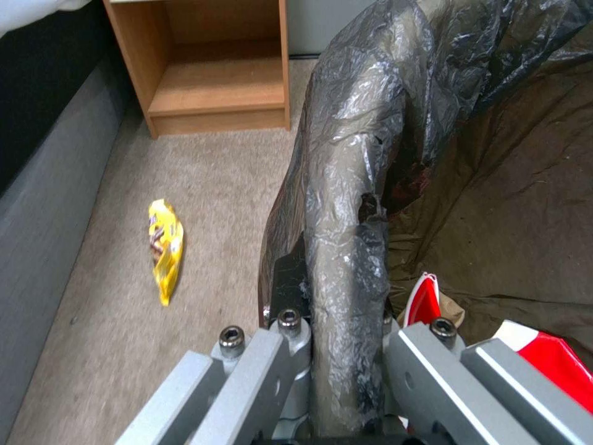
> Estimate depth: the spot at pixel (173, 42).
Close to 988 mm.
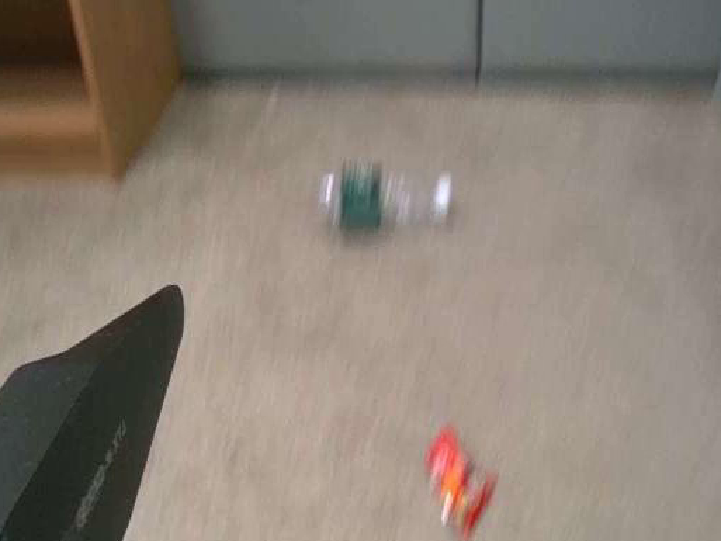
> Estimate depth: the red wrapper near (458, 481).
Close to 572 mm.
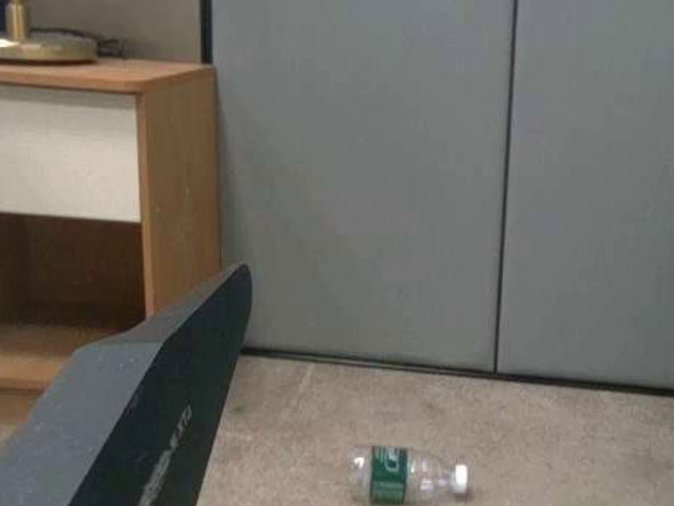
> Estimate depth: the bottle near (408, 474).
Close to 964 mm.
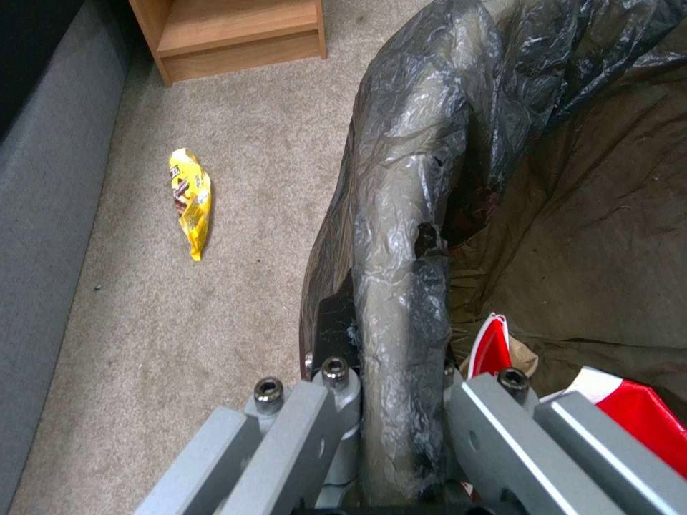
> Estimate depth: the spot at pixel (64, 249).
Close to 580 mm.
